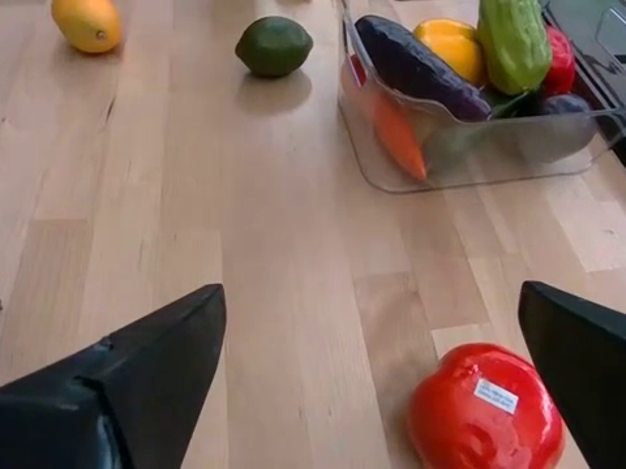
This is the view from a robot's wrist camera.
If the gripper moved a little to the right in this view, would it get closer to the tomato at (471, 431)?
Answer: Yes.
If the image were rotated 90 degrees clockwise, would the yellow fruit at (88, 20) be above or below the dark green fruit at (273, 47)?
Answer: Above.
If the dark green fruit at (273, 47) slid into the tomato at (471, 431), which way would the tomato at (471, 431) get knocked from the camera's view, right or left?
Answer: Right.
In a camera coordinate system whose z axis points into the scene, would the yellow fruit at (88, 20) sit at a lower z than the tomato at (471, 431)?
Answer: No.
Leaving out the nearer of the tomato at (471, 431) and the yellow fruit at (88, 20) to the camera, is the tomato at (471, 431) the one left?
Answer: No.
